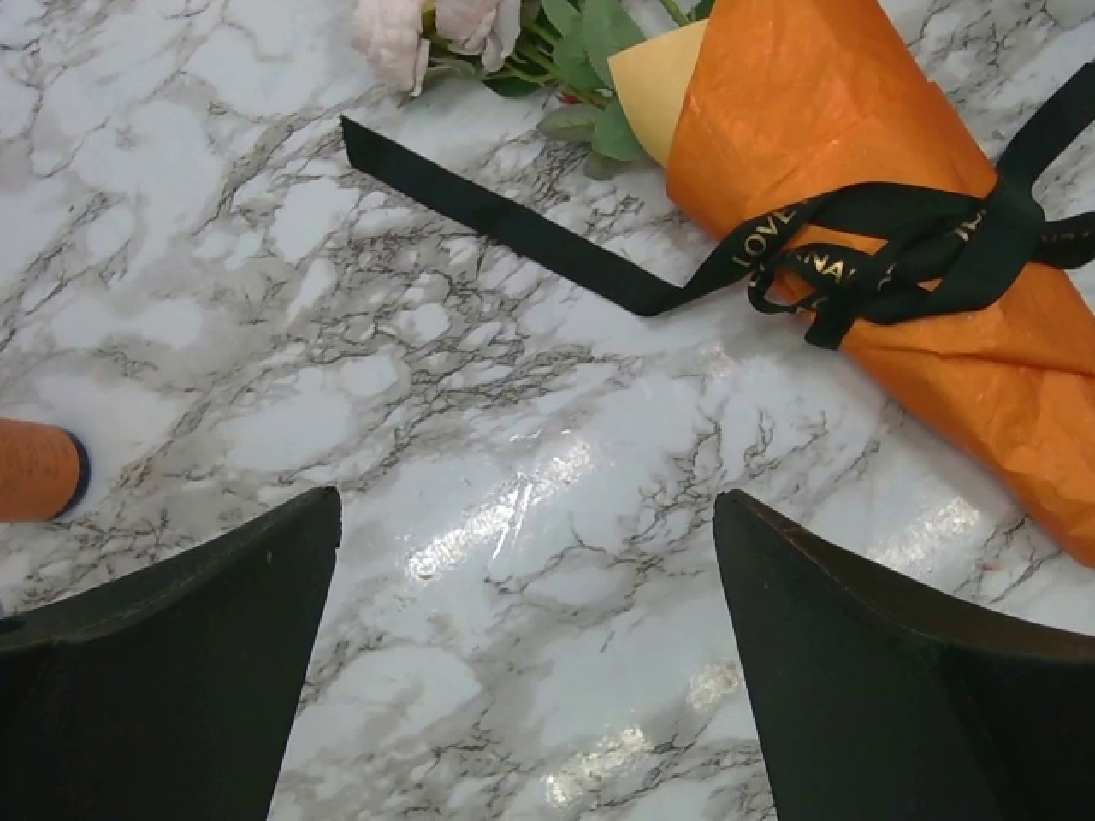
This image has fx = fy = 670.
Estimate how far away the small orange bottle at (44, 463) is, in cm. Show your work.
Actual size ≈ 5.2 cm
Endpoints: (44, 425), (44, 519)
Size in pixels = 519 − 425 = 94 px
Distance = focal length × actual size ÷ size in pixels = 670 × 5.2 ÷ 94 = 37.1 cm
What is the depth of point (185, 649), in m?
0.088
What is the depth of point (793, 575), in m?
0.102
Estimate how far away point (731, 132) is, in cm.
31.9
